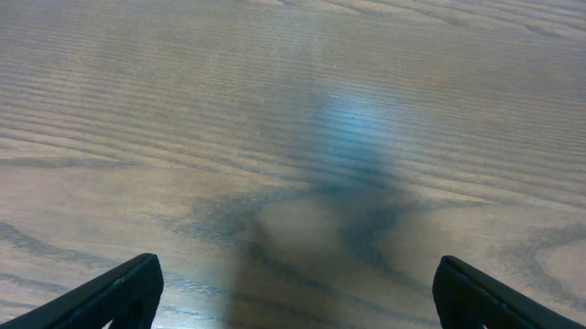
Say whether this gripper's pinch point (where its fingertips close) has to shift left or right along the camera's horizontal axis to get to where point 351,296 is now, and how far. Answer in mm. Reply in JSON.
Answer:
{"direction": "right", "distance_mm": 35}

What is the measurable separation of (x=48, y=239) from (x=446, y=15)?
1.219 feet

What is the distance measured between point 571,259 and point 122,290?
25.9cm

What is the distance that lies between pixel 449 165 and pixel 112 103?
0.259m

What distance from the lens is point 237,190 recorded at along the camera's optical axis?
203 mm

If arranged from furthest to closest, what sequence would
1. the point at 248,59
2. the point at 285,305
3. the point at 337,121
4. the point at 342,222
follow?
1. the point at 248,59
2. the point at 337,121
3. the point at 342,222
4. the point at 285,305

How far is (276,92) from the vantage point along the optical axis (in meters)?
0.238

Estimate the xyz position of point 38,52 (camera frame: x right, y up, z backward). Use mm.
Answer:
(-212, 93, -243)

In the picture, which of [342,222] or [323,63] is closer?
[342,222]

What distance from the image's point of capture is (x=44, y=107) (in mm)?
223

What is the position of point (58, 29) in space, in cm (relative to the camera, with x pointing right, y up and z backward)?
(-20.5, 11.8, -25.5)

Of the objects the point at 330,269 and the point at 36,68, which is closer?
the point at 330,269

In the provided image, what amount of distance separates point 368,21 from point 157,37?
19.0cm

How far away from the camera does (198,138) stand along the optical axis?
0.218 metres

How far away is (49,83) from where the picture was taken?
231 millimetres

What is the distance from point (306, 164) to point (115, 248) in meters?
0.134

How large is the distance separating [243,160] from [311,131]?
56 millimetres

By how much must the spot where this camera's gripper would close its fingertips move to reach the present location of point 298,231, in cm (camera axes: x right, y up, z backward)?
(0.3, -1.0, -9.9)

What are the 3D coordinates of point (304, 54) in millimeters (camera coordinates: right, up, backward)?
(8, 96, -256)

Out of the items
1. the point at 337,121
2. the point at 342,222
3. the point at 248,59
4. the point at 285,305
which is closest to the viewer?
the point at 285,305

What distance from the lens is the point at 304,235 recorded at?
193 millimetres

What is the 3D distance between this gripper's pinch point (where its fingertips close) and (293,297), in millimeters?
94

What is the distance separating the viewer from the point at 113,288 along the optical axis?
0.072m

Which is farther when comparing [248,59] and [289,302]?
[248,59]

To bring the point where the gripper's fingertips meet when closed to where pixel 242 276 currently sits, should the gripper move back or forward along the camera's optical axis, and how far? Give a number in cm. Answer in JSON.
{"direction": "forward", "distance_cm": 8.6}

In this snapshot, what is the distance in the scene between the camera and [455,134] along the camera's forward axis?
0.755 feet

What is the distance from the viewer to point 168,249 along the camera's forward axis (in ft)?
0.608
